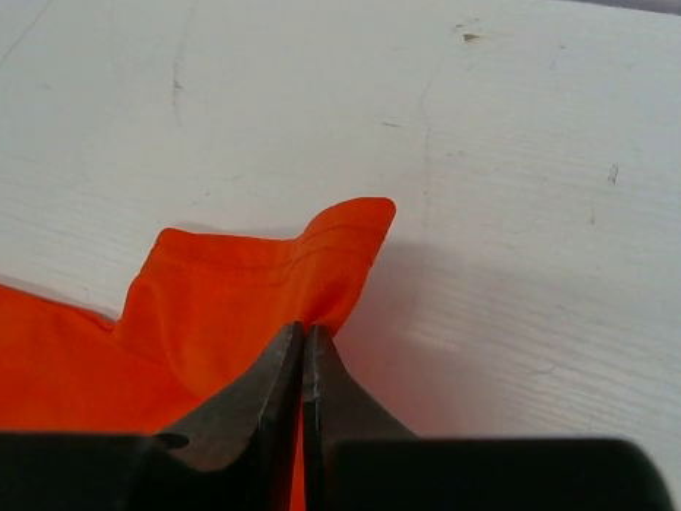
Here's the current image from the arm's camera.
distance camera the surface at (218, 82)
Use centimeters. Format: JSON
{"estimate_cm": 26.6}

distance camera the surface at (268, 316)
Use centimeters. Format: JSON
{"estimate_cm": 22.5}

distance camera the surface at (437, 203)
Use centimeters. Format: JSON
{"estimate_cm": 23.4}

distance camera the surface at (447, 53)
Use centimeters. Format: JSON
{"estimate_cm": 24.4}

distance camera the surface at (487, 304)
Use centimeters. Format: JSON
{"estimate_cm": 22.3}

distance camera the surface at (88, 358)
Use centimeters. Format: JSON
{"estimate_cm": 25.0}

